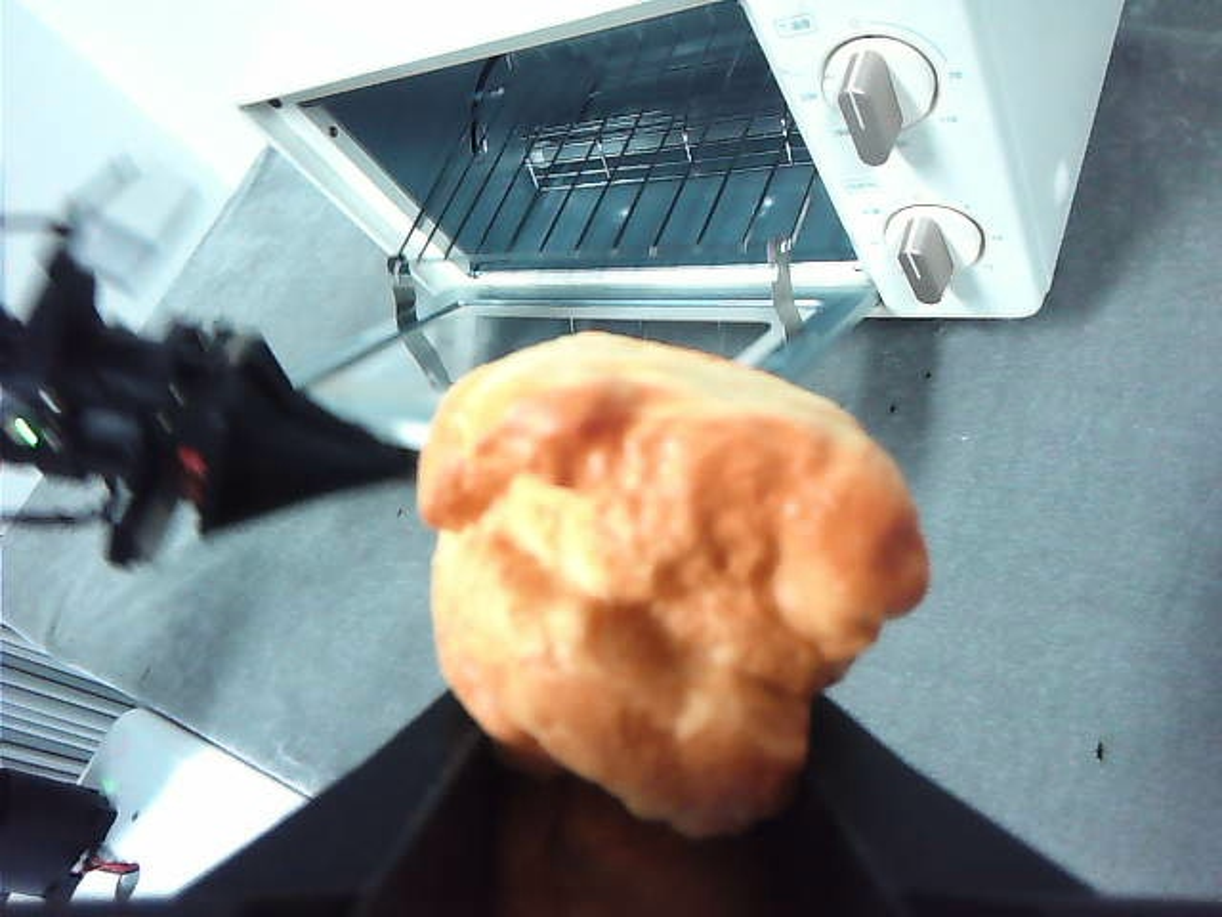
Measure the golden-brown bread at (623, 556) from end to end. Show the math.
Real size ≈ 4.7 cm
Edge pixels: (422, 463), (850, 662)
Apparent size = sqrt((850 - 422)^2 + (662 - 463)^2) = 472 px
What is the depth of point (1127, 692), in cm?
29.6
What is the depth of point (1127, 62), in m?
0.42
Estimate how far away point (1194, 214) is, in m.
0.37
